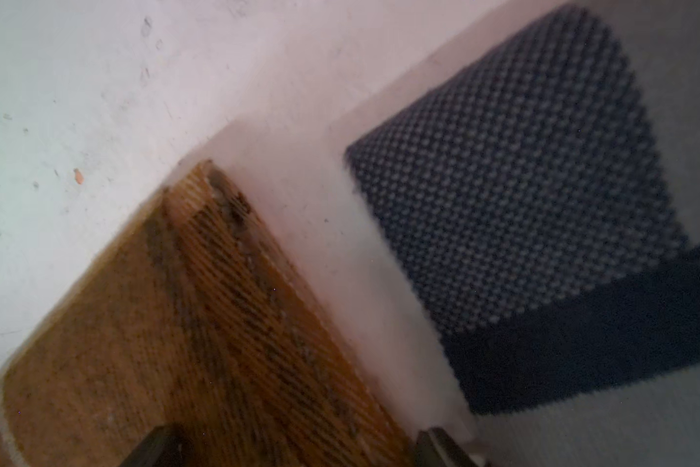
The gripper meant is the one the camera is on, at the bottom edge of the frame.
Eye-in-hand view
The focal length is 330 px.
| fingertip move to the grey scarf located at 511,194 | Right 5 cm; up 7 cm; forward 1 cm. |
